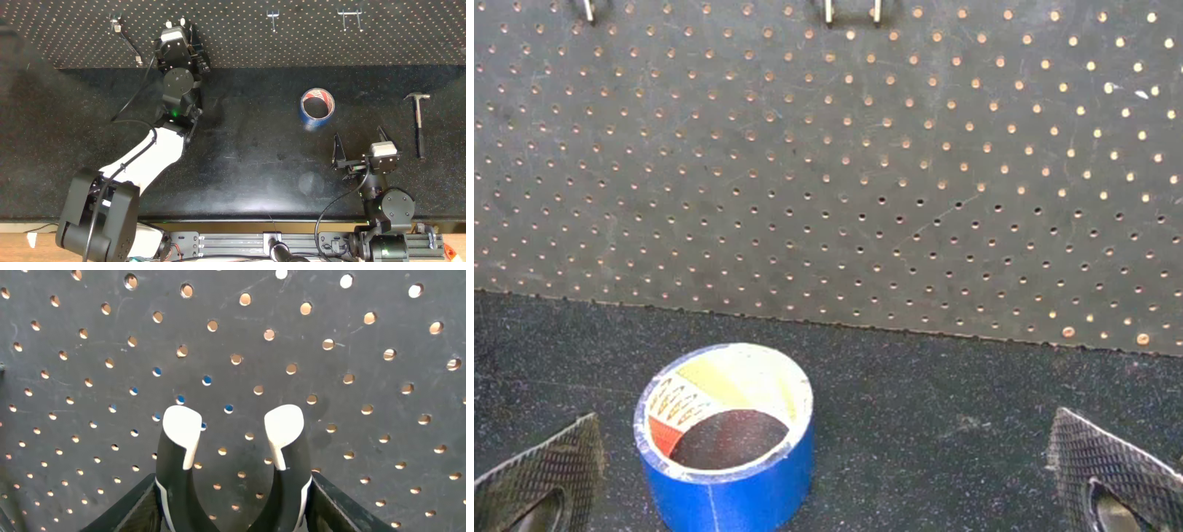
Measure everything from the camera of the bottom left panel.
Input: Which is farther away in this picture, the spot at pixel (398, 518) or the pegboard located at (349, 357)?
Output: spot at pixel (398, 518)
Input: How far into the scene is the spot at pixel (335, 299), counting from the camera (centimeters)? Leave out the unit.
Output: 9.7
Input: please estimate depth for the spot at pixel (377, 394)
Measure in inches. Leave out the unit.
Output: 4.3
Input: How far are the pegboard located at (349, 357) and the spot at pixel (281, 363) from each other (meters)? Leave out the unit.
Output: 0.030
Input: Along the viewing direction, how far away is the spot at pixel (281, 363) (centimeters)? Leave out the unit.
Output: 10.9
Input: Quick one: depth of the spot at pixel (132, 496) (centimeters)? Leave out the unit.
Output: 7.8
